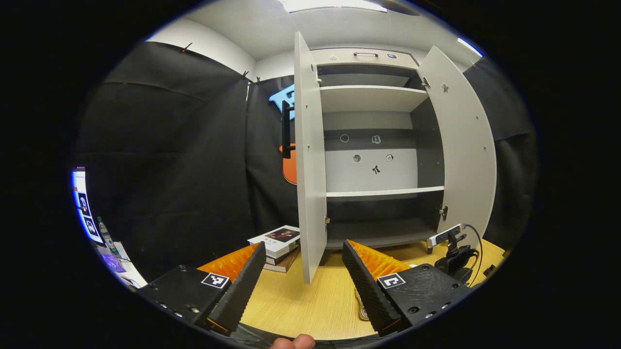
Work out whether the spot at (372, 159) or the spot at (251, 118) is the more distant one. Use a full sentence. Between the spot at (372, 159) and the spot at (251, 118), the greater distance from the camera belongs to the spot at (251, 118).
What depth would a depth sensor at the camera report for the spot at (254, 175) in centimetres? Use a full sentence. The estimated depth of the spot at (254, 175) from the camera is 92.0 centimetres.
Which one is closer to the lens, the spot at (335, 189) or the spot at (332, 228), in this image? Use a full sentence. Between the spot at (335, 189) and the spot at (332, 228), the one more in the foreground is the spot at (332, 228).
I want the depth gap: how far behind the spot at (307, 82) is the spot at (365, 75) in centimetres? Use a full sentence. Depth-wise, the spot at (365, 75) exceeds the spot at (307, 82) by 21.7 centimetres.
